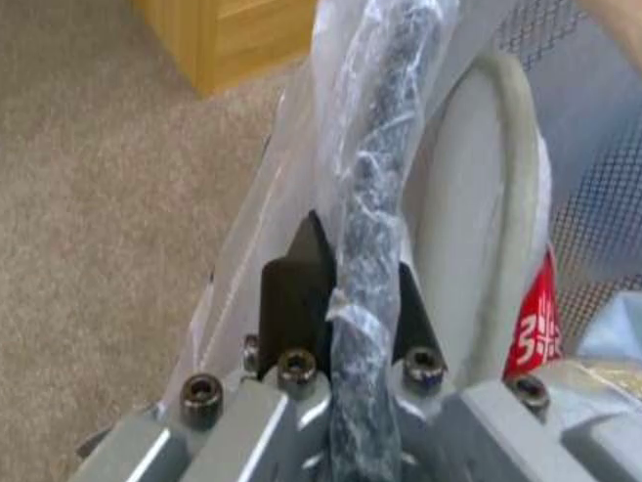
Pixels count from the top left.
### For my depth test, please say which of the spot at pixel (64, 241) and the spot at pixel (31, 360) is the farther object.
The spot at pixel (64, 241)

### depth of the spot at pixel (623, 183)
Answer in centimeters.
21.2cm

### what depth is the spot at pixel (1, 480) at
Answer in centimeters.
34.9cm

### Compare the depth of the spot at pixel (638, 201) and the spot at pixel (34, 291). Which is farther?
The spot at pixel (34, 291)

